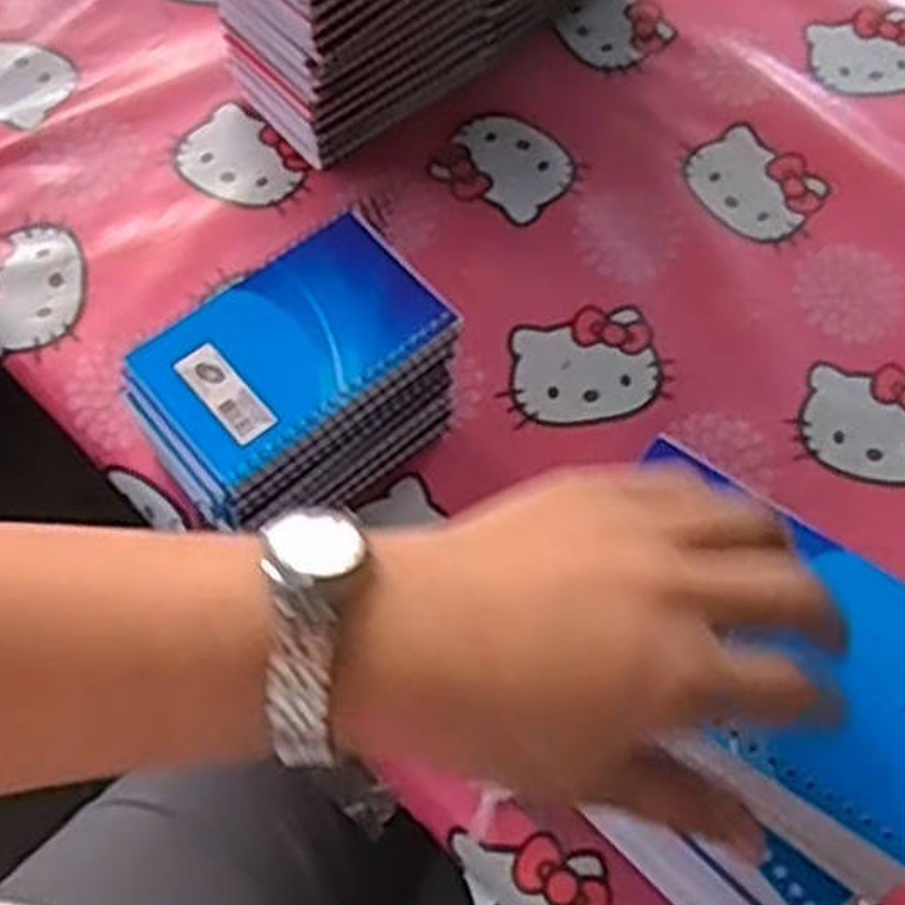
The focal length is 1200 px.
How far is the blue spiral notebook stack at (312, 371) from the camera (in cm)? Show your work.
Opposite edges: (169, 477), (438, 298)
Physical span ≈ 15.7 cm
Apparent span = √((438 - 169)² + (477 - 298)²) = 323 px
Depth = focal length × physical span / apparent span = 1200 × 15.7 / 323 = 58.3 cm
